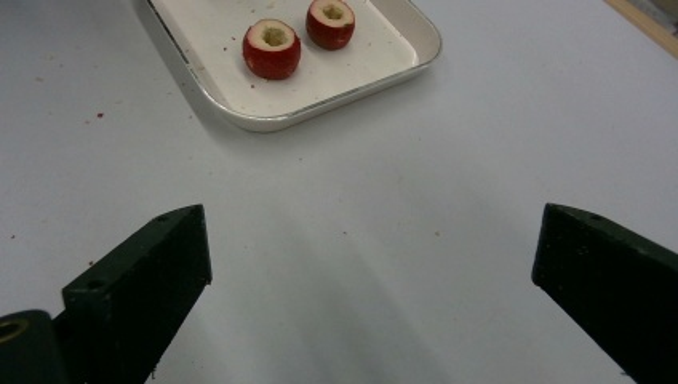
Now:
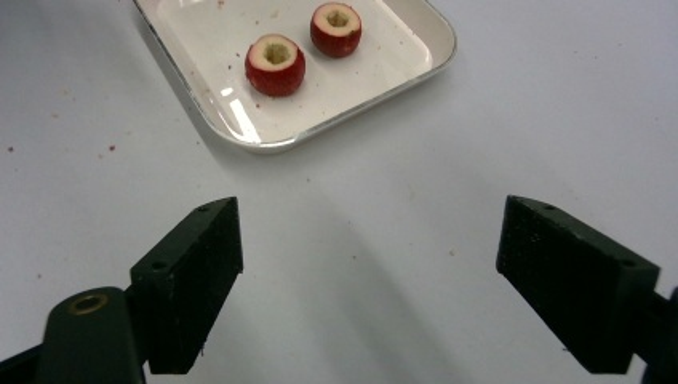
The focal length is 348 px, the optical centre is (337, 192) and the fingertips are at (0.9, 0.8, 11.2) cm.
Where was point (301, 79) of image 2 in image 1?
[296, 64]
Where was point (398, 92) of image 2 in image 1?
[387, 82]
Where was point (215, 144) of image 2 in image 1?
[207, 120]
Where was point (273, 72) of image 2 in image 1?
[270, 52]
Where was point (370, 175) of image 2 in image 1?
[359, 159]
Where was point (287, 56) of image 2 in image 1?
[284, 40]
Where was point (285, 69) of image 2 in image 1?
[283, 51]
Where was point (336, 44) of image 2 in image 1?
[330, 35]
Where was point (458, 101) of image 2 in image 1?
[441, 98]
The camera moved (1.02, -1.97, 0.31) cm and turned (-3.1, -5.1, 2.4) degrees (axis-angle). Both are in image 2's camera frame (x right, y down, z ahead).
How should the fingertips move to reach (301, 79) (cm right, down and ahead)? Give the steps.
Match in image 1: (296, 64)
Lens distortion: small
Without the rotation = (296, 64) rotated by (3.1, 5.1, -2.4) degrees = (321, 44)
Parallax in y = 44 − 79 = -35 px
Pixels from centre = 44 − 192 = -148 px
Depth = (focal length × move down − pixels from centre × move ahead) ÷ parallax = (348 × (-1.97) − (-148) × 0.31) ÷ (-35) = (-685.56 − (-45.88)) ÷ (-35) = -639.68 ÷ (-35) = 18.3 cm
Right of the camera = (x − centre x) × depth ÷ focal length = (301 − 337) × 18.3 ÷ 348 = -1.9 cm
Down from the camera = (y − centre y) × depth ÷ focal length = (79 − 192) × 18.3 ÷ 348 = -5.9 cm
From the fingertips = (right, down, depth) − fingertips = (-1.9, -5.9, 18.3) − (0.9, 0.8, 11.2) = (-2.8, -6.7, 7.1) cm
Would closing now pinch that exact spot? no
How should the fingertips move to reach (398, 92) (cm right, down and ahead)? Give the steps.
Match in image 1: (387, 82)
Lens distortion: small
Without the rotation = (387, 82) rotated by (3.1, 5.1, -2.4) degrees = (415, 56)
Parallax in y = 56 − 92 = -36 px
Pixels from centre = 56 − 192 = -136 px
Depth = (focal length × move down − pixels from centre × move ahead) ÷ parallax = (348 × (-1.97) − (-136) × 0.31) ÷ (-36) = (-685.56 − (-42.16)) ÷ (-36) = -643.4 ÷ (-36) = 17.9 cm
Right of the camera = (x − centre x) × depth ÷ focal length = (398 − 337) × 17.9 ÷ 348 = 3.1 cm
Down from the camera = (y − centre y) × depth ÷ focal length = (92 − 192) × 17.9 ÷ 348 = -5.1 cm
From the fingertips = (right, down, depth) − fingertips = (3.1, -5.1, 17.9) − (0.9, 0.8, 11.2) = (2.2, -5.9, 6.7) cm
Would closing now pinch that exact spot? no
